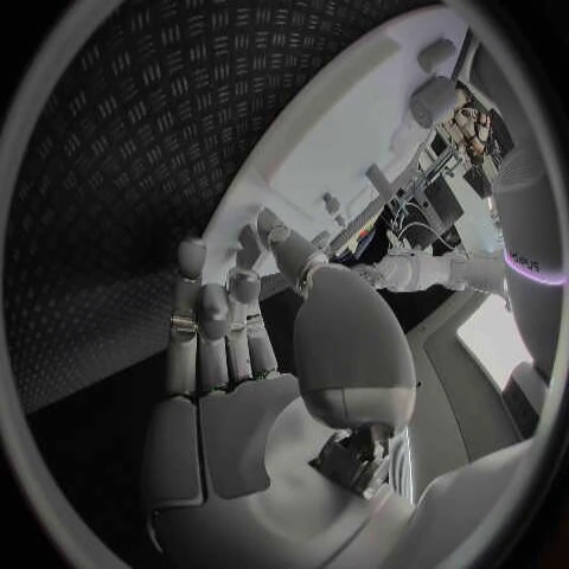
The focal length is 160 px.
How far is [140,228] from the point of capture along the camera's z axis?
0.215 ft

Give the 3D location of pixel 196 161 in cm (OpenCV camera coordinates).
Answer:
(-4.2, -4.9, 6.4)

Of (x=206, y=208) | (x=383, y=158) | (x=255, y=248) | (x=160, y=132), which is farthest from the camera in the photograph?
(x=383, y=158)

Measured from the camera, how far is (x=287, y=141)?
0.234 feet

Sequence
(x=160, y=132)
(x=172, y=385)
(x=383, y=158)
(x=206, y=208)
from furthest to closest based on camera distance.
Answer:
(x=383, y=158), (x=206, y=208), (x=172, y=385), (x=160, y=132)

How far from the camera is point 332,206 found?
0.130m

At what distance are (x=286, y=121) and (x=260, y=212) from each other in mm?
60

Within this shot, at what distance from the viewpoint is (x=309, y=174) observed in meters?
0.097

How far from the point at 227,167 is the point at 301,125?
0.045 metres

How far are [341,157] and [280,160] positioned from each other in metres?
0.058

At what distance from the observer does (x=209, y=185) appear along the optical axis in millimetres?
80

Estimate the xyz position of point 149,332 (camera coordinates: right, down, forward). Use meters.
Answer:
(-0.148, 0.044, 0.143)

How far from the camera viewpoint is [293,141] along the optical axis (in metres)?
0.071

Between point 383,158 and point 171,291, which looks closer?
point 171,291

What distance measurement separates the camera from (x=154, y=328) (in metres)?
0.146

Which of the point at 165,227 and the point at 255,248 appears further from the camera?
the point at 255,248

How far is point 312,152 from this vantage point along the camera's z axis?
0.081 m

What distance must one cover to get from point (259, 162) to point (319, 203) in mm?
80

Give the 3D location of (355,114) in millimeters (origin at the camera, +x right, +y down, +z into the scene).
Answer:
(47, -85, 72)

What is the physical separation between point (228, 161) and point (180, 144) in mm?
29

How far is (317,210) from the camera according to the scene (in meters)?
0.152

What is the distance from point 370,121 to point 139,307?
222mm
